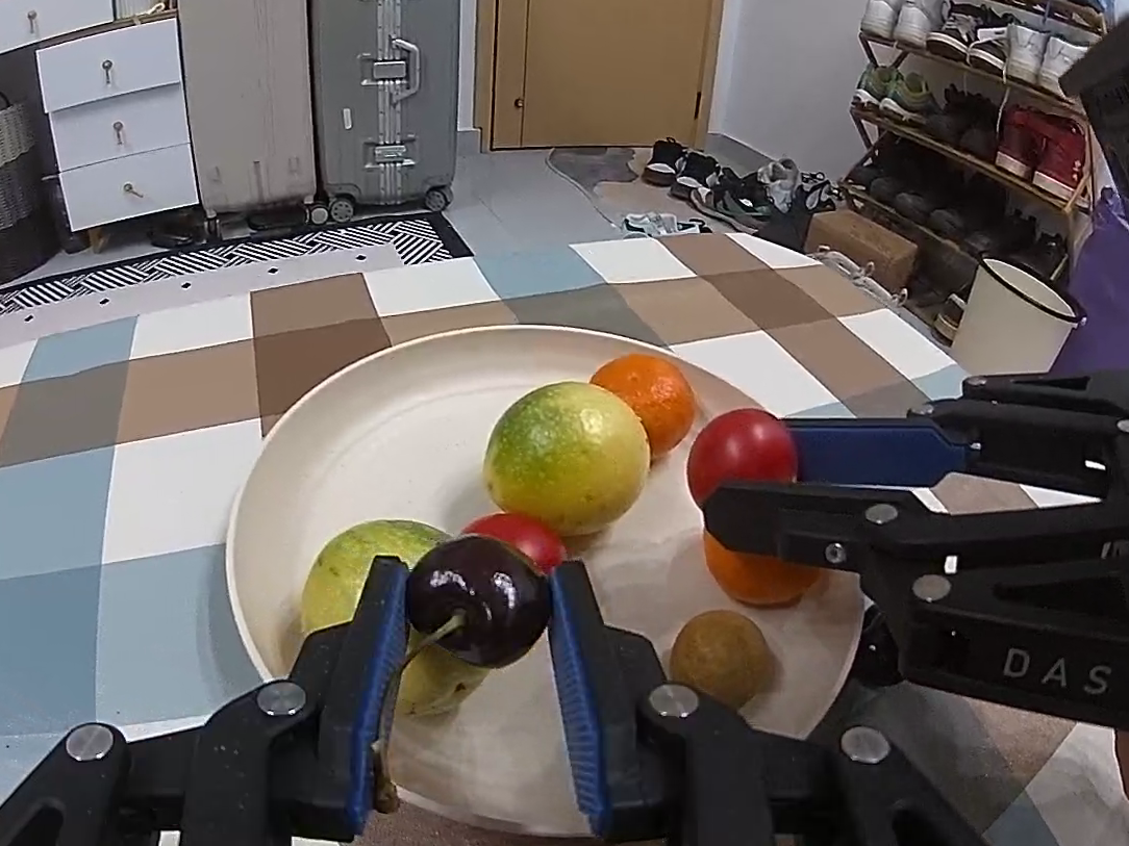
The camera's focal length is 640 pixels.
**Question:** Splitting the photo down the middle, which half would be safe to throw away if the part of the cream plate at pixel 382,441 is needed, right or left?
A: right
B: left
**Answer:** A

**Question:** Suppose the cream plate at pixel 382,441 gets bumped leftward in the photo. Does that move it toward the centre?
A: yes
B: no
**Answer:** B

